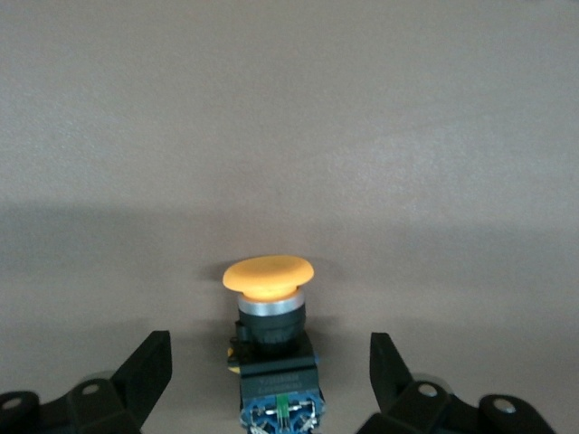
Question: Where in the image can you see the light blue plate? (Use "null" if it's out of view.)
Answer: null

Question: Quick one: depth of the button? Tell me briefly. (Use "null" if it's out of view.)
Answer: Somewhere near 0.141 m.

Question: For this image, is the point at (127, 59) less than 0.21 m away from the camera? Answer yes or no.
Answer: Yes.

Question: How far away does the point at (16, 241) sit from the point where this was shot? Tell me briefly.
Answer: Maybe 0.155 m.

